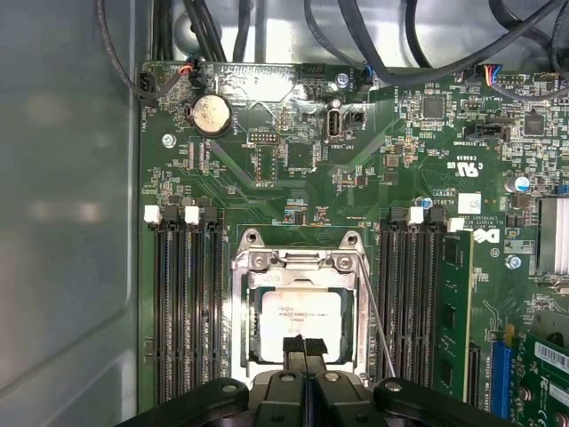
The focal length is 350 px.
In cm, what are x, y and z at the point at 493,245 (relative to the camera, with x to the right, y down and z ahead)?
(12.1, 1.6, 20.1)

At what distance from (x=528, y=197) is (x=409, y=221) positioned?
7.5cm

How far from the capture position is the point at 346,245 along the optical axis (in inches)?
7.76

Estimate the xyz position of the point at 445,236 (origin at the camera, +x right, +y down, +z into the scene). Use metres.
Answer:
(0.087, 0.010, 0.189)

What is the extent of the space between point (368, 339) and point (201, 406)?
12.7 centimetres

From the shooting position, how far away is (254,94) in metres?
0.20

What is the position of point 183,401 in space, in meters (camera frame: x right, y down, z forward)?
(-0.028, 0.052, 0.098)

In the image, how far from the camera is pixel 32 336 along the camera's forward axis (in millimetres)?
116

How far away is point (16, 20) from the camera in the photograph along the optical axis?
10.5 centimetres

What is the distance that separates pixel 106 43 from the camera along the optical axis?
154mm

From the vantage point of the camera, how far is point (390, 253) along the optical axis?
0.20m

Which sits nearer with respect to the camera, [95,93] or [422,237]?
[95,93]

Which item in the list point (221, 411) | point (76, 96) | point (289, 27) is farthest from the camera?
point (289, 27)

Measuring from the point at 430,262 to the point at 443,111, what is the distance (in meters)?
0.09

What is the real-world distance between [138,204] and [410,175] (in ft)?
0.51

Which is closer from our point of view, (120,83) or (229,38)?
(120,83)

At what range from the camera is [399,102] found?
198mm

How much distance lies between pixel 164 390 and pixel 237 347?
4.8 centimetres

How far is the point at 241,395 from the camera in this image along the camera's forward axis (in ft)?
0.34

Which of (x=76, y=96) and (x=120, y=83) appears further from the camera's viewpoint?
(x=120, y=83)

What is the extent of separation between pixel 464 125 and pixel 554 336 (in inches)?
4.60

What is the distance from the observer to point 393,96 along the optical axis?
0.649ft

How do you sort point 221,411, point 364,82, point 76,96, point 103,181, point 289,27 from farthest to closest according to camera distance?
point 289,27
point 364,82
point 103,181
point 76,96
point 221,411
